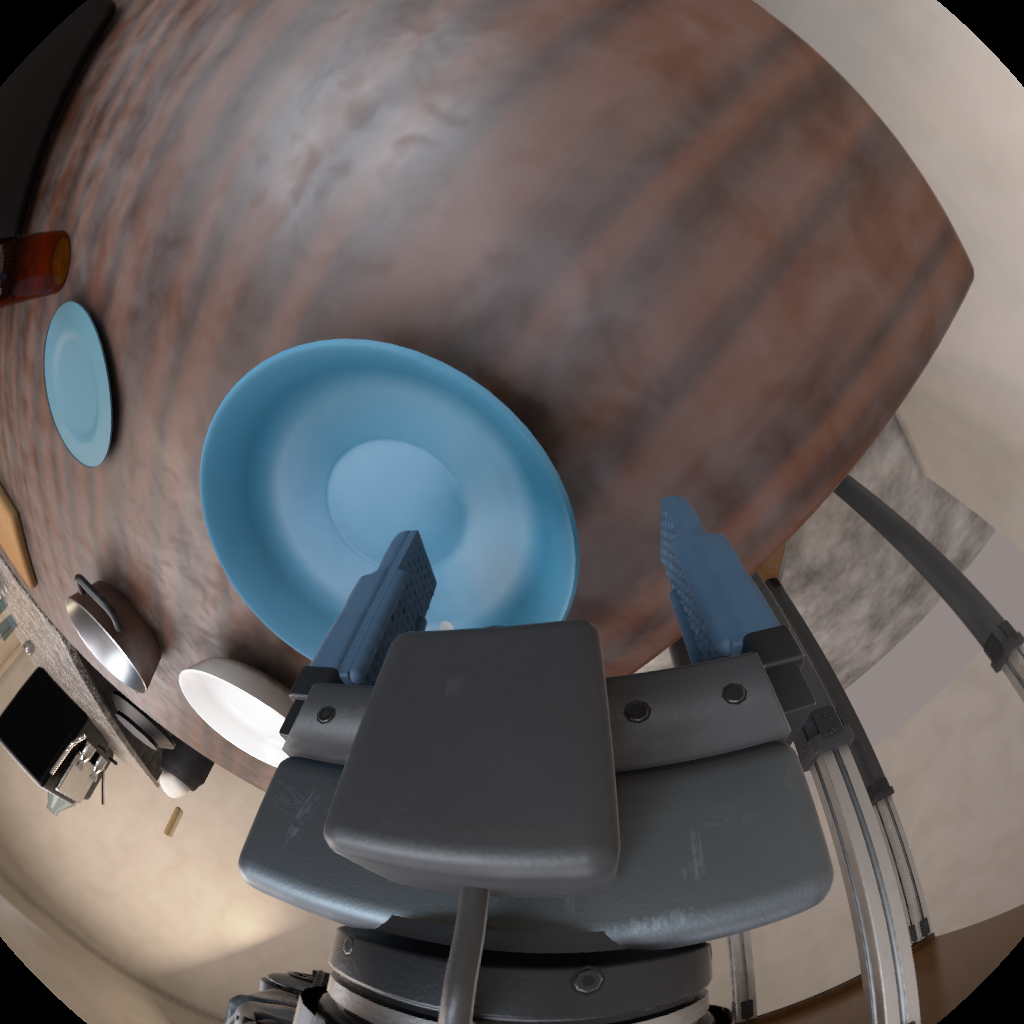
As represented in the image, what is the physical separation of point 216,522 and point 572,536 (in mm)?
180

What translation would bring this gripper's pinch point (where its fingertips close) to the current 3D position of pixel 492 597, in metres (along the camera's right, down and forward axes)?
(-0.022, 0.035, 0.061)

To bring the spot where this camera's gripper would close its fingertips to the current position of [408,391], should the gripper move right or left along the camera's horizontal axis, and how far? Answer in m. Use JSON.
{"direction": "left", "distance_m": 0.057}

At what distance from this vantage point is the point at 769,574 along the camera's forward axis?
1.178 metres

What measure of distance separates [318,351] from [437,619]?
0.538 ft

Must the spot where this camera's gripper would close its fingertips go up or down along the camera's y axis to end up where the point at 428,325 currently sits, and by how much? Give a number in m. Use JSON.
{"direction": "up", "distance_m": 0.099}

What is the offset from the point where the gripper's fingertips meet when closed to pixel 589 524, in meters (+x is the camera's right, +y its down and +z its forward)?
(0.030, -0.006, 0.056)

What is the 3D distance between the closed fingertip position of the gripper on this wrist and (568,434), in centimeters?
6.2

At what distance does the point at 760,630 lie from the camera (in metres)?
0.077

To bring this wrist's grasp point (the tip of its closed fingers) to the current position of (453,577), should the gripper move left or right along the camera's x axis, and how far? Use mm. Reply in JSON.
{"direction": "left", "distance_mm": 45}

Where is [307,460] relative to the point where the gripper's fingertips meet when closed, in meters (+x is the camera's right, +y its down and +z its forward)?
(-0.120, -0.040, 0.036)

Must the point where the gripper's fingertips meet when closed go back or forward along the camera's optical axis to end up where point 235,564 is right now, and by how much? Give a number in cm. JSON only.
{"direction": "forward", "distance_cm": 2.9}

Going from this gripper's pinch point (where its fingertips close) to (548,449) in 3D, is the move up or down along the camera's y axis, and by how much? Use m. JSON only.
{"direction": "up", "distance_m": 0.043}

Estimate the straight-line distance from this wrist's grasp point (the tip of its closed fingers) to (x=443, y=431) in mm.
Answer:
70

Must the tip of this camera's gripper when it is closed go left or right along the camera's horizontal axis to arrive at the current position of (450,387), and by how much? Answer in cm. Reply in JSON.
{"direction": "left", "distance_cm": 3.6}

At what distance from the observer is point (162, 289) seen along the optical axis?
155 mm

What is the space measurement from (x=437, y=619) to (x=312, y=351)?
0.165 metres

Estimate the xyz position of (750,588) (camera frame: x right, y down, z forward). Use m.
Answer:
(0.062, 0.020, 0.091)

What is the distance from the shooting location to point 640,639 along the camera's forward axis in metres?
0.253

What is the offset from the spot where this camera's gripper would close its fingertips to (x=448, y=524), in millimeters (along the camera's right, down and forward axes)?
(-45, -6, 54)
